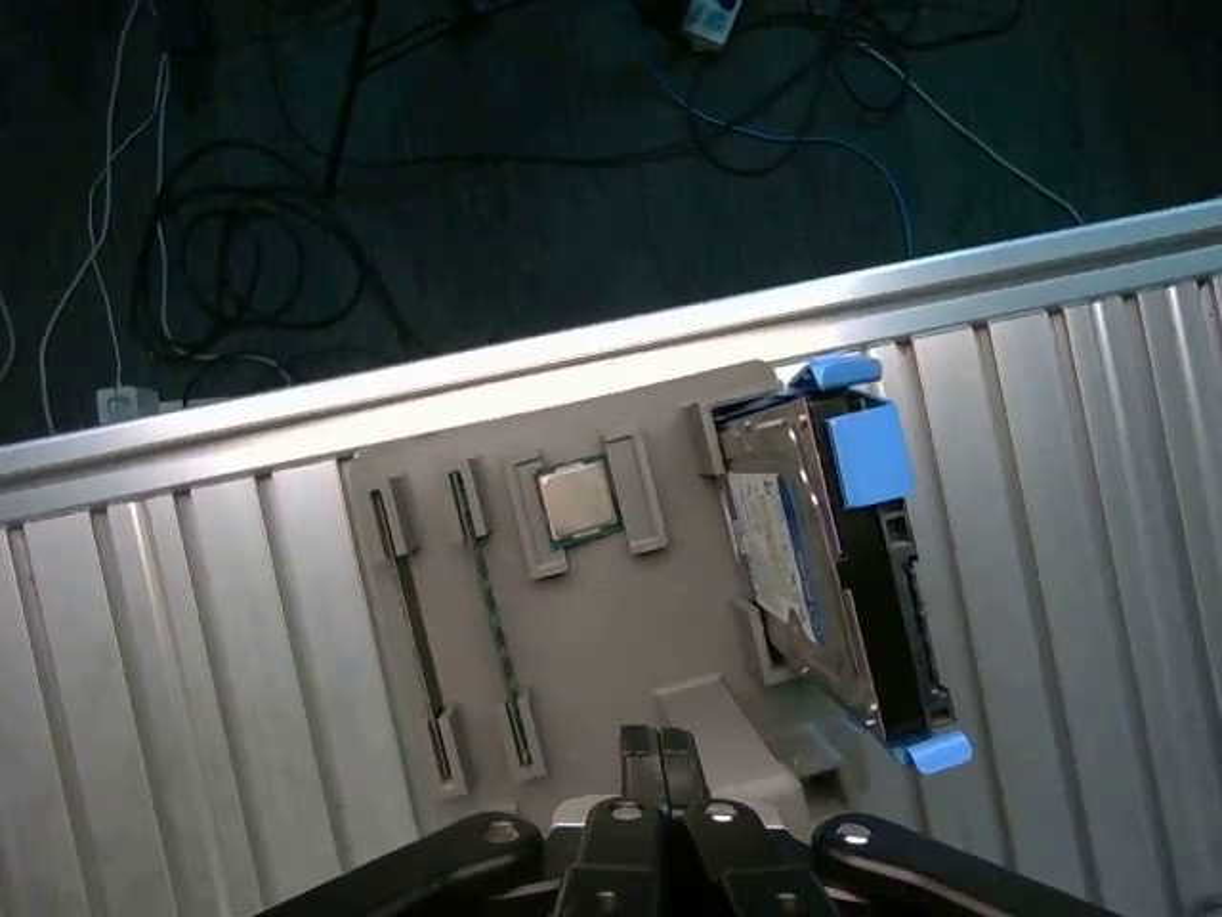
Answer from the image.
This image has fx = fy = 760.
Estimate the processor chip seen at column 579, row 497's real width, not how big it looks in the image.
3.2 centimeters
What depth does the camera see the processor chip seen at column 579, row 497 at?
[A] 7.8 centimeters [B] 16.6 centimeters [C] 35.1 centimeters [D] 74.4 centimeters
C
